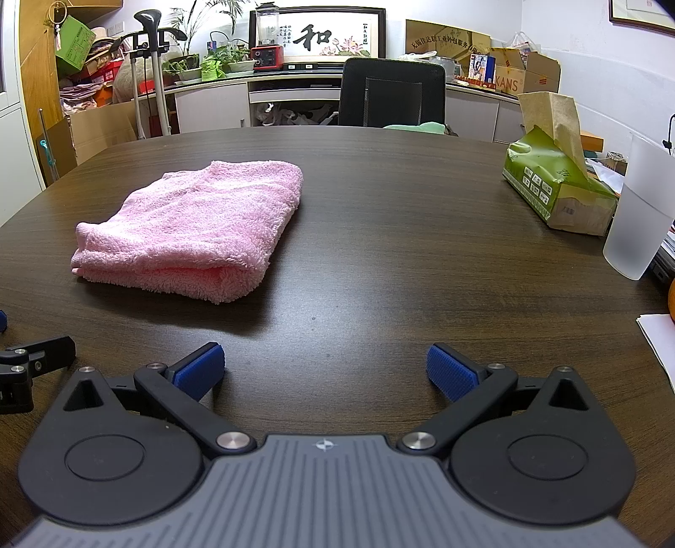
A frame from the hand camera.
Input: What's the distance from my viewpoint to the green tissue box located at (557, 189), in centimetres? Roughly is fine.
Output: ~24 centimetres
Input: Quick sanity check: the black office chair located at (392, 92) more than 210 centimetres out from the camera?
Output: no
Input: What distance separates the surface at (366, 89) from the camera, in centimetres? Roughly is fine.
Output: ~113 centimetres
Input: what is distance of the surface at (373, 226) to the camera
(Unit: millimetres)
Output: ~252 millimetres
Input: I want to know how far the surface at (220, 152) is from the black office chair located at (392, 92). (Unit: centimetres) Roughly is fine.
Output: ~101 centimetres
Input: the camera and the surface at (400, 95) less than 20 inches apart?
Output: no
